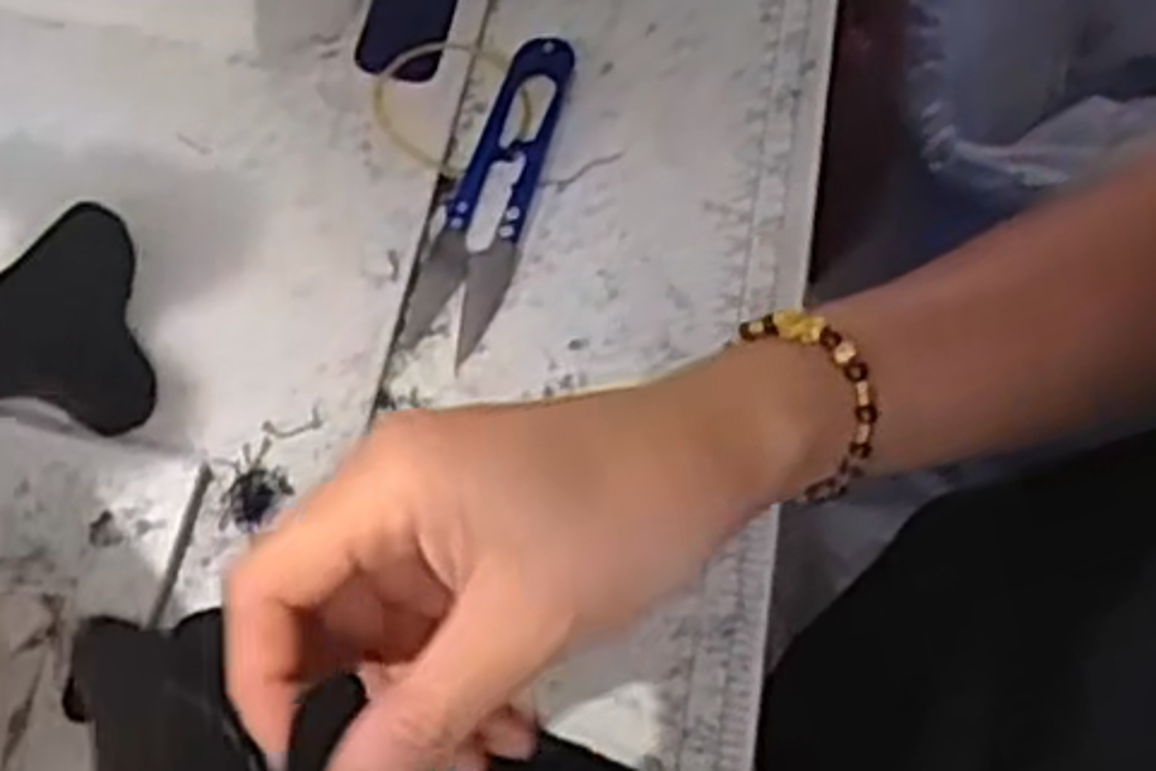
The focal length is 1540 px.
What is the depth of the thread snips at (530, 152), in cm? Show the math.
Edge pixels: (543, 37), (410, 348)
True size ≈ 10.7 cm
Size in the image = √((543 - 410)² + (348 - 37)²) = 338 px
Depth = focal length × true size / size in the image = 1540 × 10.7 / 338 = 48.8 cm
